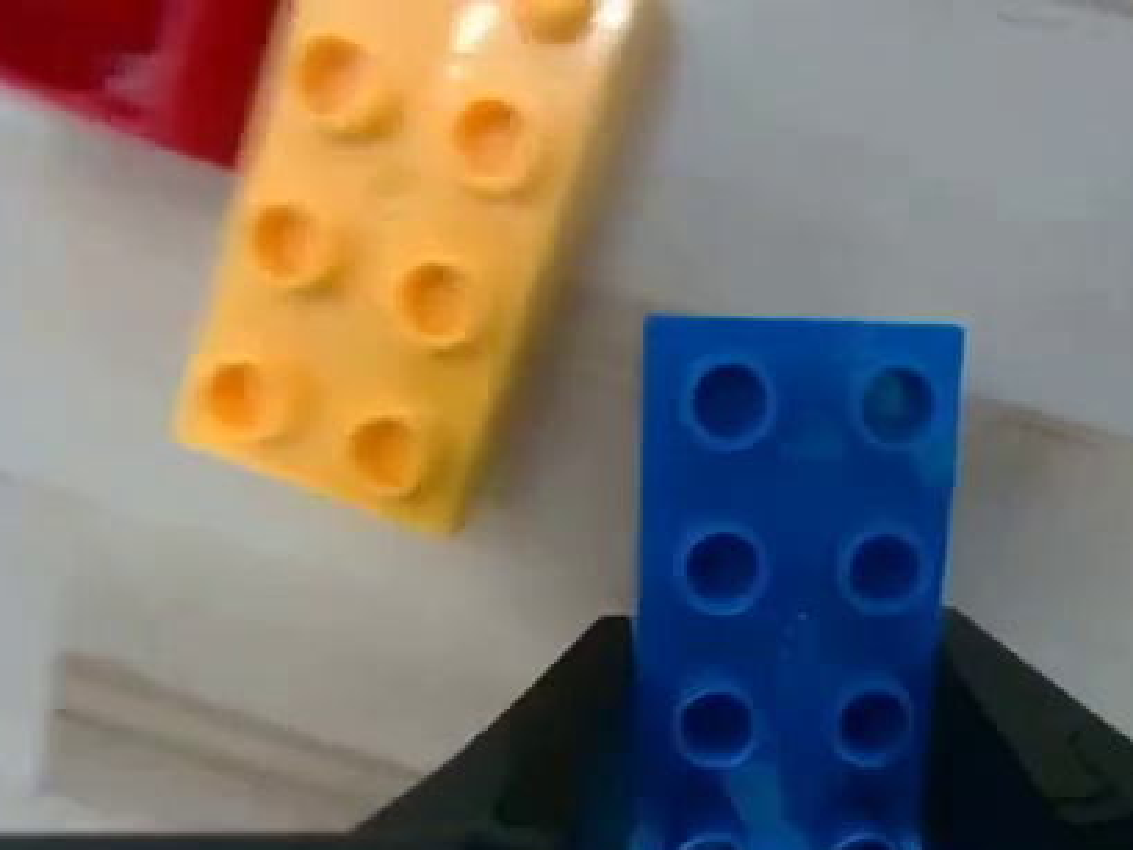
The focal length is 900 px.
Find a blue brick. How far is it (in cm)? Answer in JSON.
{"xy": [799, 405], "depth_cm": 8.4}
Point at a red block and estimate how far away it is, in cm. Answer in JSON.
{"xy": [128, 70], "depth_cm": 10.1}
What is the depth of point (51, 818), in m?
0.137
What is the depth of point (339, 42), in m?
0.090
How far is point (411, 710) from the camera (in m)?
0.128
